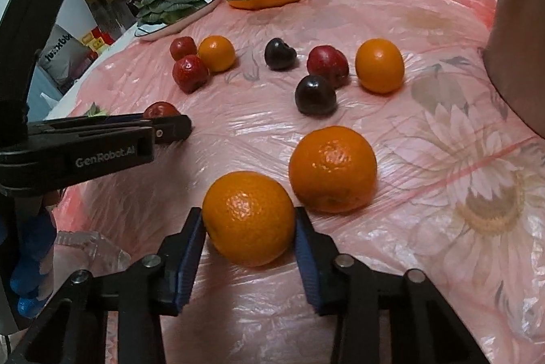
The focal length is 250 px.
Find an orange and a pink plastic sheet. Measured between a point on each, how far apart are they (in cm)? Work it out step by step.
Orange: pixel (331, 166), depth ≈ 10.3 cm
Pink plastic sheet: pixel (446, 192), depth ≈ 9.5 cm
Difference in the image plane ≈ 6.7 cm
Depth difference = 10.3 - 9.5 = 0.8 cm
Total distance = √(difference in the image plane² + depth difference²) = √(6.7² + 0.8²) = 6.7 cm
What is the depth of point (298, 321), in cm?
8.5
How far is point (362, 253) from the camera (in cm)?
9.5
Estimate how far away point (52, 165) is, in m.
0.07
